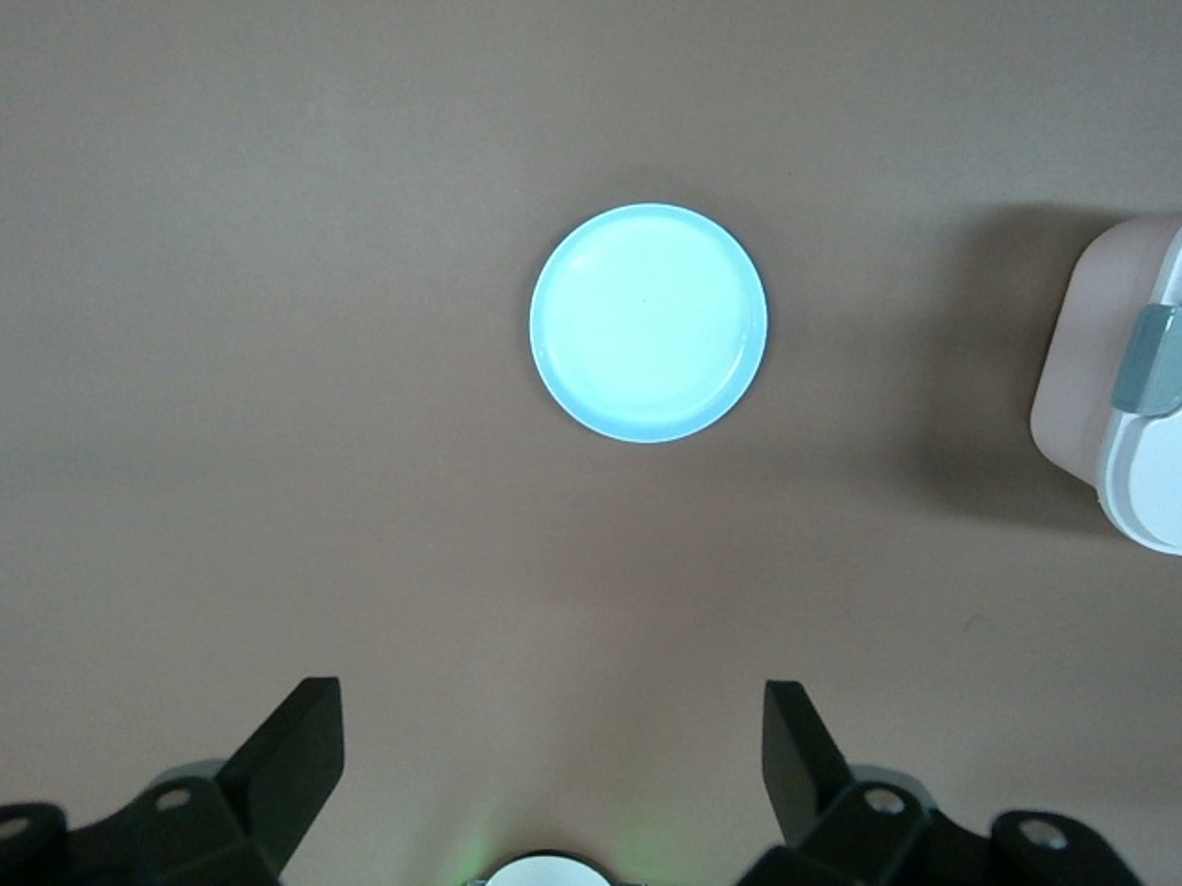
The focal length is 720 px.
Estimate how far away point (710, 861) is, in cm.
71.4
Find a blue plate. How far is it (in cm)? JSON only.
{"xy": [651, 305], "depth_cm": 56.7}
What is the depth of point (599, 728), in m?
0.677
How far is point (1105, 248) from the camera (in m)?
0.508
